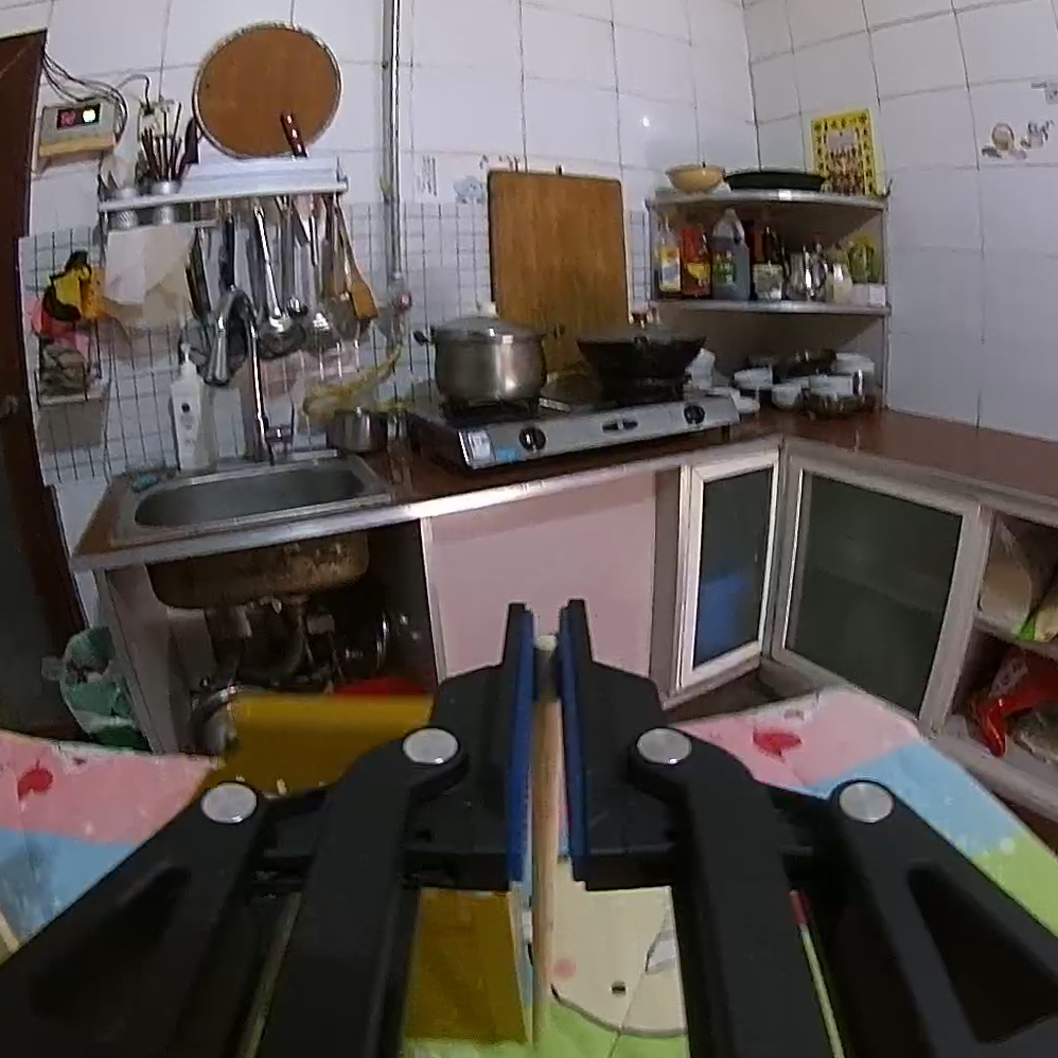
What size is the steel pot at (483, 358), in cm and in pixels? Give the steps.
Actual span ≈ 23.5 cm
Edge pixels: (433, 363), (544, 357)
Span in the image = √((544 − 433)² + (363 − 357)²) = 111 px
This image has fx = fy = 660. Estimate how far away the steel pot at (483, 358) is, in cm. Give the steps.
Depth = focal length × actual span / span in the image = 660 × 23.5 / 111 = 139.7 cm
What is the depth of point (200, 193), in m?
1.23
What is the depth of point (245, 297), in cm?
124.9
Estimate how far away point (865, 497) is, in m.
1.33
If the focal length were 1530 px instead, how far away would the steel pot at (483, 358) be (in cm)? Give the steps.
Depth = focal length × actual span / span in the image = 1530 × 23.5 / 111 = 323.9 cm
